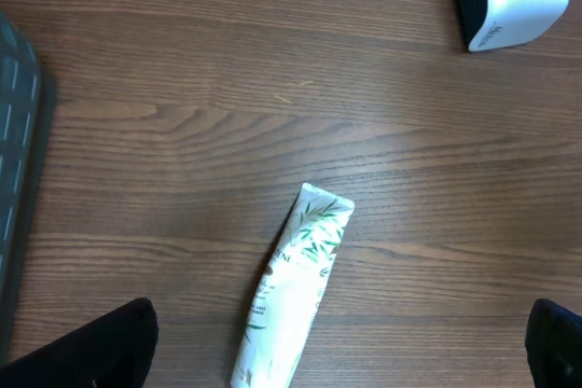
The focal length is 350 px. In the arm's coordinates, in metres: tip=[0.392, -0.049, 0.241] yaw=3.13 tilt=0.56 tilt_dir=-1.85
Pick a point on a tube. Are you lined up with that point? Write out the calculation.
Tube: at (290, 291)
Where the gripper would land: (295, 254)
Gap right in the image ≈ -0.004 m
Gap up in the image ≈ -0.031 m
Image right, in the arm's axes = (cos(yaw), sin(yaw)) = (cos(3.13), sin(3.13)) = (-1.000, 0.012)
Image up, in the arm's axes = (-sin(yaw), cos(yaw)) = (-0.012, -1.000)
Move = gap right * image right + gap up * image up = -0.004 * (-1.000, 0.012) + (-0.031) * (-0.012, -1.000) = (0.004, 0.031) m
Goal = tip + move = (0.392, -0.049) + (0.004, 0.031) = (0.396, -0.018) m
Length of the move = sqrt(0.004^2 + 0.031^2) = 0.031 m
Lined up (within 0.02 m)? 0.031 >= 0.02, so no
